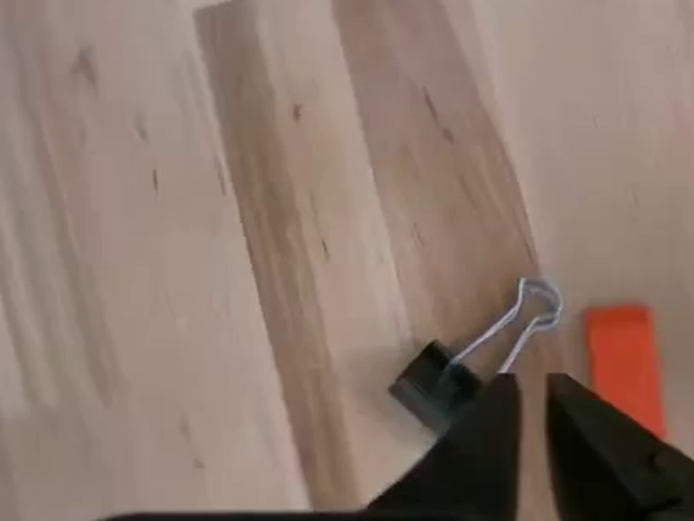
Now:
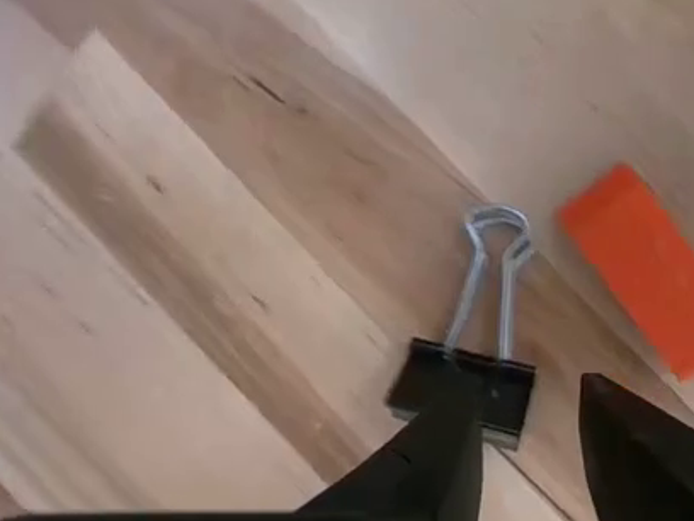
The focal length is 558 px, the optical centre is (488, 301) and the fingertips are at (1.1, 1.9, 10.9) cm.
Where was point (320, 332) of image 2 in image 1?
[360, 297]
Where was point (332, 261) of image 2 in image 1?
[403, 251]
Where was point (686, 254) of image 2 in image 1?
[654, 387]
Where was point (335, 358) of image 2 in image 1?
[359, 324]
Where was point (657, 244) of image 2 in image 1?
[641, 374]
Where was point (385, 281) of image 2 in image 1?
[434, 287]
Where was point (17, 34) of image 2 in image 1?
out of view
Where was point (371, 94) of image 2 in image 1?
[503, 154]
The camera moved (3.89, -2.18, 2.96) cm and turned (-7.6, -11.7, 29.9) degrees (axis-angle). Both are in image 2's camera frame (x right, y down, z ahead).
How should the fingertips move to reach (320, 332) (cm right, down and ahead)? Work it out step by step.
Same point in image 1: (360, 297)
Lens distortion: small
With the camera's turn undone = (360, 297) rotated by (7.6, 11.7, -29.9) degrees = (467, 261)
Parallax in x = 467 - 320 = 147 px
Pixels from centre = 467 - 488 = -21 px
Depth = (focal length × move right - pixels from centre × move ahead) / parallax = (558 × 3.89 - (-21) × 2.96) / 147 = (2170.62 - (-62.16)) / 147 = 2232.78 / 147 = 15.2 cm
Right of the camera = (x - centre x) × depth / focal length = (320 - 488) × 15.2 / 558 = -4.6 cm
Down from the camera = (y - centre y) × depth / focal length = (332 - 301) × 15.2 / 558 = 0.8 cm
From the fingertips = (right, down, depth) - fingertips = (-4.6, 0.8, 15.2) - (1.1, 1.9, 10.9) = (-5.7, -1.1, 4.3) cm
Between the fingers? no
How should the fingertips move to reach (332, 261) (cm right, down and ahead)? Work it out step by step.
Same point in image 1: (403, 251)
Lens distortion: small
With the camera's turn undone = (403, 251) rotated by (7.6, 11.7, -29.9) degrees = (480, 200)
Parallax in x = 480 - 332 = 148 px
Pixels from centre = 480 - 488 = -8 px
Depth = (focal length × move right - pixels from centre × move ahead) / parallax = (558 × 3.89 - (-8) × 2.96) / 148 = (2170.62 - (-23.68)) / 148 = 2194.3 / 148 = 14.8 cm
Right of the camera = (x - centre x) × depth / focal length = (332 - 488) × 14.8 / 558 = -4.1 cm
Down from the camera = (y - centre y) × depth / focal length = (261 - 301) × 14.8 / 558 = -1.1 cm
From the fingertips = (right, down, depth) - fingertips = (-4.1, -1.1, 14.8) - (1.1, 1.9, 10.9) = (-5.2, -3.0, 3.9) cm
Between the fingers? no
